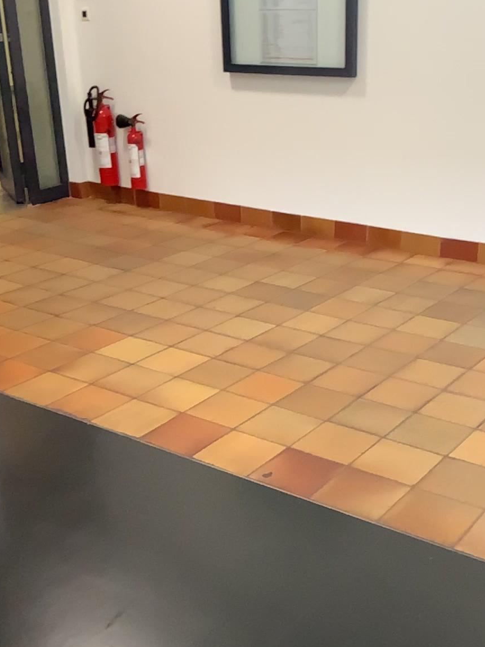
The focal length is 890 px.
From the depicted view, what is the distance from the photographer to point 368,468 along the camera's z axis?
2986 millimetres

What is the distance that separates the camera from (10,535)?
2671mm

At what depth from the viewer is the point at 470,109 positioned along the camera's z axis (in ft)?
16.3

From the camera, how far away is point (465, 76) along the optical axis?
493 centimetres

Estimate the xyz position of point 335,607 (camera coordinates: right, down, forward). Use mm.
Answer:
(243, 746, 2304)

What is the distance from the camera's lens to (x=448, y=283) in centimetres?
483

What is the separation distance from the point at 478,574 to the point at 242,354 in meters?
1.76

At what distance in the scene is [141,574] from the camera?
8.13 ft

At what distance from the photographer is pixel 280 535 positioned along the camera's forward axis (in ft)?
8.62

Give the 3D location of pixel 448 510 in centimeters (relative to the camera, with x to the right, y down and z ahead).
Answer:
(64, 58, 273)

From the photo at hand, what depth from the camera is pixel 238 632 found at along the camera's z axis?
2.22m

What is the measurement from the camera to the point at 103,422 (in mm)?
3377

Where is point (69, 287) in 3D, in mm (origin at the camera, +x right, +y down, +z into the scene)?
(-923, -191, 4850)

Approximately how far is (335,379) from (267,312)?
2.83ft
